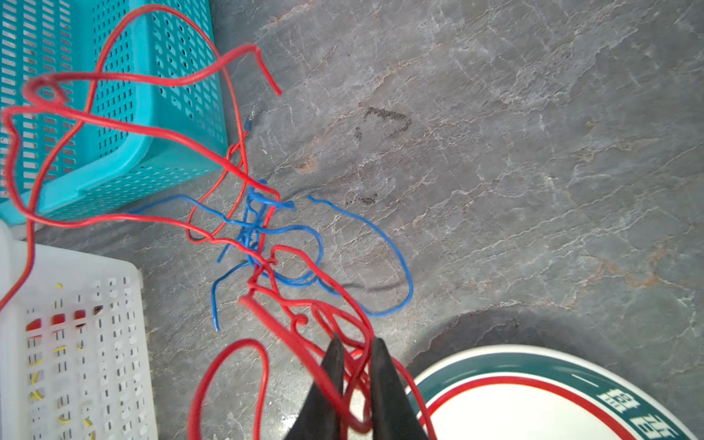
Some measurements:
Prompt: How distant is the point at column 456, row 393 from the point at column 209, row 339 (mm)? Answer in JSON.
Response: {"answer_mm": 217}

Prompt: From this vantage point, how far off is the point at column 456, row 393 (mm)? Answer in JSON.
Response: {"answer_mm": 170}

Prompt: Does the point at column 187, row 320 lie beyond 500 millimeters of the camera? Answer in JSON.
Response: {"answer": false}

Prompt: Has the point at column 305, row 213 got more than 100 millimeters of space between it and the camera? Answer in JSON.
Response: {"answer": true}

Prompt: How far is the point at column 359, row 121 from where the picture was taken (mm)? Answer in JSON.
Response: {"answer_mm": 219}

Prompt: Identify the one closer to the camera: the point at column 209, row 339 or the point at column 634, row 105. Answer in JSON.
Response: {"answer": "point at column 634, row 105"}

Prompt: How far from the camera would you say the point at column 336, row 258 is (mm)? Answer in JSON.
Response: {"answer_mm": 212}

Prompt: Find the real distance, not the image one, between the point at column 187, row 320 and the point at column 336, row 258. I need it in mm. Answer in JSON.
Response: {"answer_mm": 164}

